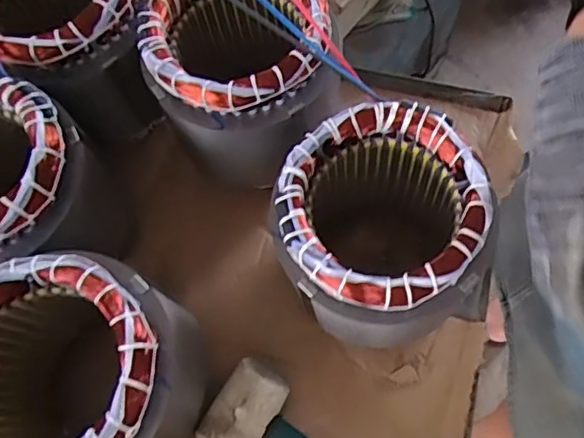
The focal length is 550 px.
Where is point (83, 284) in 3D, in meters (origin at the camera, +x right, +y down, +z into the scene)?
(-0.126, 0.040, 0.348)

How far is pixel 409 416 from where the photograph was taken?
17.78 inches

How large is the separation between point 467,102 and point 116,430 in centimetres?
43.8

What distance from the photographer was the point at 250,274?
515 mm

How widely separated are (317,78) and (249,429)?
272 millimetres

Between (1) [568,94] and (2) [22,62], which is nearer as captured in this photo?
(1) [568,94]

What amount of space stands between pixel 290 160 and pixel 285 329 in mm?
182

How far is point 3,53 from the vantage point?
1.359 feet

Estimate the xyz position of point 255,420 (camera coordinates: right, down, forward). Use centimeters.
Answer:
(-2.7, 15.2, 42.6)

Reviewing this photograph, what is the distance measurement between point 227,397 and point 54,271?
162 mm

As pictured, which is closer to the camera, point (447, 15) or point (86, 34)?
point (86, 34)

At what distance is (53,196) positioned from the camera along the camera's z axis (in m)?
0.391

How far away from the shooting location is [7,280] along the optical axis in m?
0.360

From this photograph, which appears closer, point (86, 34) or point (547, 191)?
point (547, 191)

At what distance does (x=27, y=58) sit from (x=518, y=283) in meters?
0.515

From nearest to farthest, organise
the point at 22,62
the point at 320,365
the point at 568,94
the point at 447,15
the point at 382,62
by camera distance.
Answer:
the point at 568,94, the point at 22,62, the point at 320,365, the point at 382,62, the point at 447,15

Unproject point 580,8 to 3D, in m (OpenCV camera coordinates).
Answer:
(0.178, -0.130, 0.326)

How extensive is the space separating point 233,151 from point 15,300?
0.181 meters

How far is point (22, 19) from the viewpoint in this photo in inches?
19.34

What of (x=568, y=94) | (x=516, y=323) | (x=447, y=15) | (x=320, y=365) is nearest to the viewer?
(x=568, y=94)

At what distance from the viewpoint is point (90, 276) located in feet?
1.153

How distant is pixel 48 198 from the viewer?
38.9cm

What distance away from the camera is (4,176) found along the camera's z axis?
1.565ft
